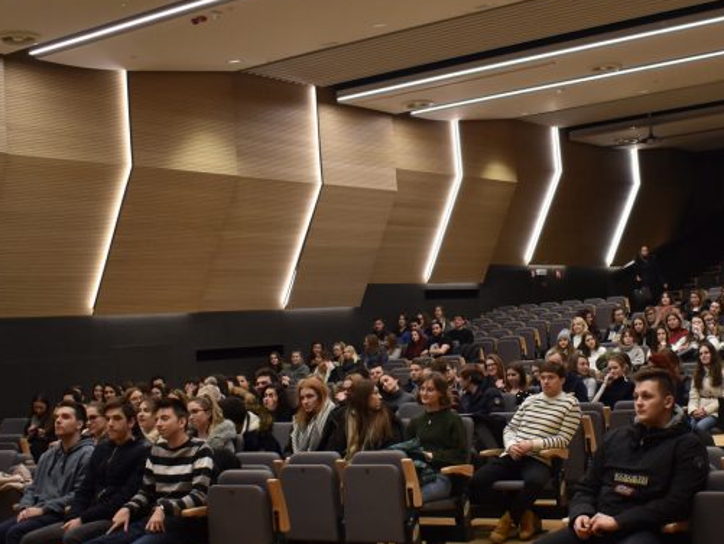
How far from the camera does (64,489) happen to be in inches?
258

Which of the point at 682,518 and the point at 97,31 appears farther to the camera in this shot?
the point at 97,31

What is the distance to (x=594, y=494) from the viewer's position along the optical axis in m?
4.35

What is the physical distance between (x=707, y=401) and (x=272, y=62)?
316 inches

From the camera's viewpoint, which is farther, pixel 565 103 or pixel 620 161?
pixel 620 161

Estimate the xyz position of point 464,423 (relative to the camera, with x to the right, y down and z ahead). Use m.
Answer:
(0.67, 0.98, 7.32)

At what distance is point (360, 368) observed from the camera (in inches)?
521

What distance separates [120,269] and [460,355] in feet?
14.3

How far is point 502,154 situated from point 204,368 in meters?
6.60

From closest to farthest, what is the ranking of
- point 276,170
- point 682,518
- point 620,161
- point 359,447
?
point 682,518
point 359,447
point 276,170
point 620,161

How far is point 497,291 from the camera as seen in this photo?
19893 millimetres

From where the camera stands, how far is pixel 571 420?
7.10 m

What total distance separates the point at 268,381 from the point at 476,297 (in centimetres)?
953

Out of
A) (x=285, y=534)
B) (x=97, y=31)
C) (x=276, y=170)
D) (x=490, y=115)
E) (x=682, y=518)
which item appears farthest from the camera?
(x=490, y=115)

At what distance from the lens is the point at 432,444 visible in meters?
6.96

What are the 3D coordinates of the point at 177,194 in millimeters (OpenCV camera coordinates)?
(-2271, -968, 14540)

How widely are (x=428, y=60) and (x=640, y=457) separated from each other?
10629mm

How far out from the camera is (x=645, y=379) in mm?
4191

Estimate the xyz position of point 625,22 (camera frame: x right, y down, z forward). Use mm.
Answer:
(3046, -2903, 12817)

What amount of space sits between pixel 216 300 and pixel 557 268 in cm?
789

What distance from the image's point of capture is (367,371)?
11.4m

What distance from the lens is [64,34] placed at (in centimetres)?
1207

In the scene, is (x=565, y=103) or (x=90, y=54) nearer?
(x=90, y=54)
